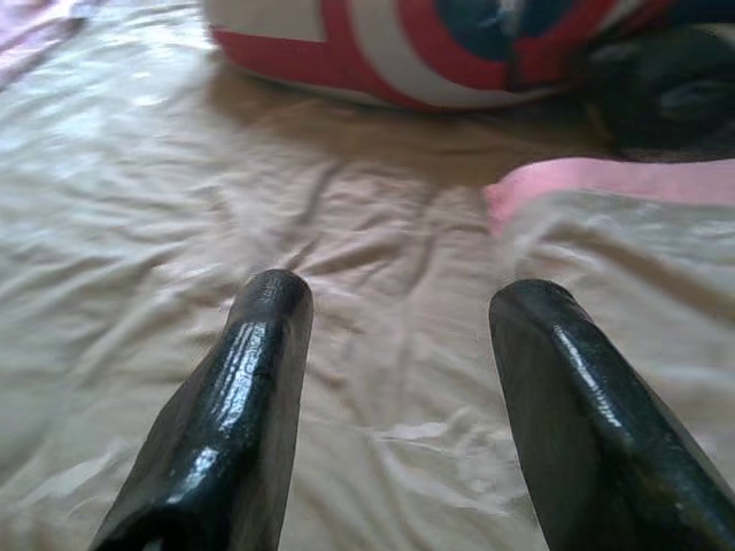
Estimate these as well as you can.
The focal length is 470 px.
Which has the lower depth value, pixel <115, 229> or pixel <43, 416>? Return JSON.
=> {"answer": "pixel <43, 416>"}
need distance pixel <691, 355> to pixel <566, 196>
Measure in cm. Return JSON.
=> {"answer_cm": 18.8}
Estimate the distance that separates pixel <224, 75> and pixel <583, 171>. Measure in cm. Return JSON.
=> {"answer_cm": 63.3}
